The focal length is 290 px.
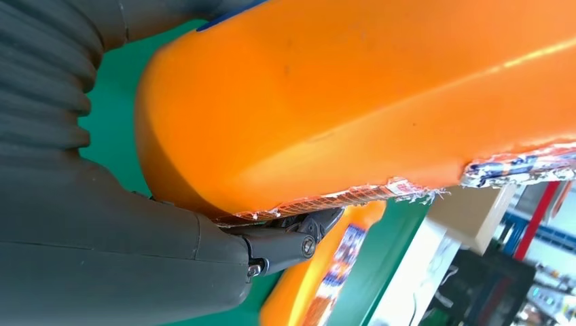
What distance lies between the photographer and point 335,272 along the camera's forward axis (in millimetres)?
363

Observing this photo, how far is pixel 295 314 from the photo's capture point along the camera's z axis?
335mm

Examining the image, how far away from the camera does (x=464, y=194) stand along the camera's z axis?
27.11 inches

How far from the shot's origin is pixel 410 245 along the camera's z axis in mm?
706

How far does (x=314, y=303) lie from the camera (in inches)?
13.83

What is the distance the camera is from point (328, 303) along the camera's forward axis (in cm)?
37.3
